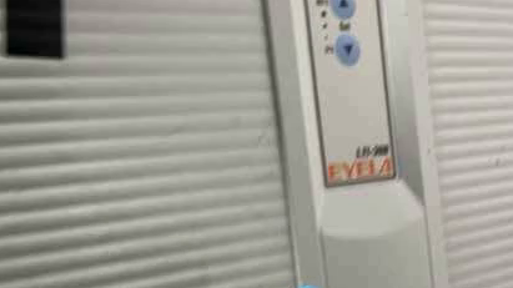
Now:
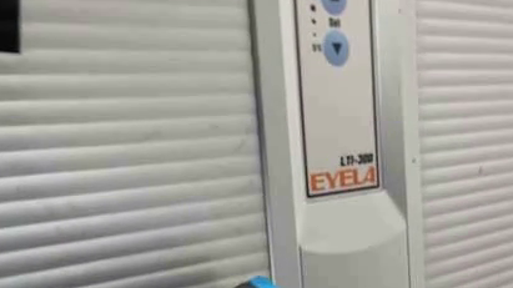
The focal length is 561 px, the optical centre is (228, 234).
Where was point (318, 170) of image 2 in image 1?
[335, 161]
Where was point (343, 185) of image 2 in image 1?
[360, 175]
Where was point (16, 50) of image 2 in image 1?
[62, 57]
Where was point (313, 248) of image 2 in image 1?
[334, 234]
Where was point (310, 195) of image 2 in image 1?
[328, 184]
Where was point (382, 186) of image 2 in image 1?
[398, 176]
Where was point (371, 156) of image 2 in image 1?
[386, 148]
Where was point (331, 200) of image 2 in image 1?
[349, 189]
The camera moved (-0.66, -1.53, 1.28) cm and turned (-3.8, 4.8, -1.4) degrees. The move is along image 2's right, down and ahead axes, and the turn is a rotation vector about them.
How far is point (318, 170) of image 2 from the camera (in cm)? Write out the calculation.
In image 1: (335, 161)
Lens distortion: small
Without the rotation = (335, 161) rotated by (3.8, -4.8, 1.4) degrees = (290, 126)
Shift in y = 126 - 170 = -44 px
Pixels from centre = 126 - 234 = -108 px
Depth = (focal length · move down - pixels from centre · move ahead) / shift = (561 · (-1.53) - (-108) · 1.28) / (-44) = (-858.33 - (-138.24)) / (-44) = -720.09 / (-44) = 16.4 cm
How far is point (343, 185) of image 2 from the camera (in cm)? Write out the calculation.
In image 1: (360, 175)
Lens distortion: small
Without the rotation = (360, 175) rotated by (3.8, -4.8, 1.4) degrees = (314, 141)
Shift in y = 141 - 185 = -44 px
Pixels from centre = 141 - 234 = -93 px
Depth = (focal length · move down - pixels from centre · move ahead) / shift = (561 · (-1.53) - (-93) · 1.28) / (-44) = (-858.33 - (-119.04)) / (-44) = -739.29 / (-44) = 16.8 cm
